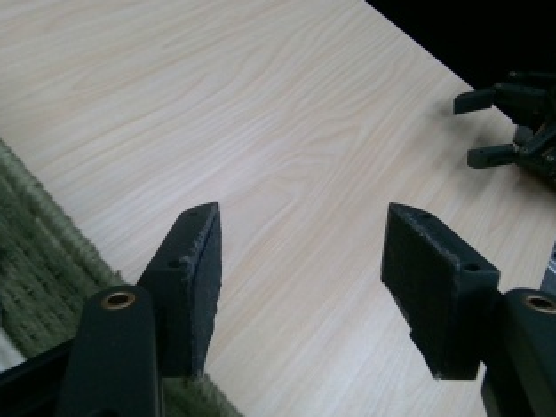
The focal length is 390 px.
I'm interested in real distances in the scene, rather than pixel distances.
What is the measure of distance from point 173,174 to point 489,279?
26.1cm

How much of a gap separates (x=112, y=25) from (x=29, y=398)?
14.73 inches

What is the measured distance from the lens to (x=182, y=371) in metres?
0.078

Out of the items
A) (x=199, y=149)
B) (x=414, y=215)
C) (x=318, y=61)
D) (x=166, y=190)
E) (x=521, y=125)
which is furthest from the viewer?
(x=521, y=125)

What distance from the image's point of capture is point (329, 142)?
0.374 metres

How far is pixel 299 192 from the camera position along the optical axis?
0.334 metres

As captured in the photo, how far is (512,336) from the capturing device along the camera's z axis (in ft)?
0.209

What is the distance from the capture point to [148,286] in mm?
73

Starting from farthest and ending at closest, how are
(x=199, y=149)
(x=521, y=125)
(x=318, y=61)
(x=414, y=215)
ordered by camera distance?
(x=521, y=125) → (x=318, y=61) → (x=199, y=149) → (x=414, y=215)

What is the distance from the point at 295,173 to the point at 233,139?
0.062 metres

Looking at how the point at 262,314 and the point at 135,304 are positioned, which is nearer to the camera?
the point at 135,304

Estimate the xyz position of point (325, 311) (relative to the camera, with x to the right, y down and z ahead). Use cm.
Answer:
(3.6, 7.7, 28.9)

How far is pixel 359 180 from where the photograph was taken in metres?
0.364

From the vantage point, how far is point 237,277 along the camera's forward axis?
0.279 meters

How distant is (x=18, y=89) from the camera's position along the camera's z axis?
291mm

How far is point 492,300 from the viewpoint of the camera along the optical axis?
7.3cm

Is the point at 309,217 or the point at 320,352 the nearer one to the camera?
the point at 320,352

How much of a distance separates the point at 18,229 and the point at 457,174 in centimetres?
39.8

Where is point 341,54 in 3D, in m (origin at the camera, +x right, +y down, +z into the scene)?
(0.074, -0.180, 0.451)

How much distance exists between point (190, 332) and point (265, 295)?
0.208 m

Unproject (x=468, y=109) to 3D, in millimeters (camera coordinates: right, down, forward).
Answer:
(213, -112, 436)

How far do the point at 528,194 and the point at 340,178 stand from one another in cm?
23.9

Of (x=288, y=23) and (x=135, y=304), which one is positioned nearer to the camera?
(x=135, y=304)
